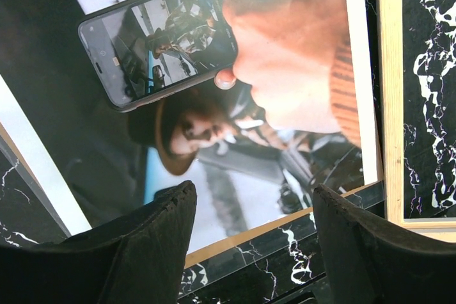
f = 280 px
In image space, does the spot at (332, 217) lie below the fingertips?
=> Yes.
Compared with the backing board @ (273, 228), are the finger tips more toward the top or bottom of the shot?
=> The finger tips are closer to the top edge than the backing board @ (273, 228).
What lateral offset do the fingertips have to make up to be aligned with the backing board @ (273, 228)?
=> Best guess: 1.9 centimetres right.
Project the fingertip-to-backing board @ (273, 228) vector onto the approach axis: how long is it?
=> 4.6 centimetres in the pointing direction.
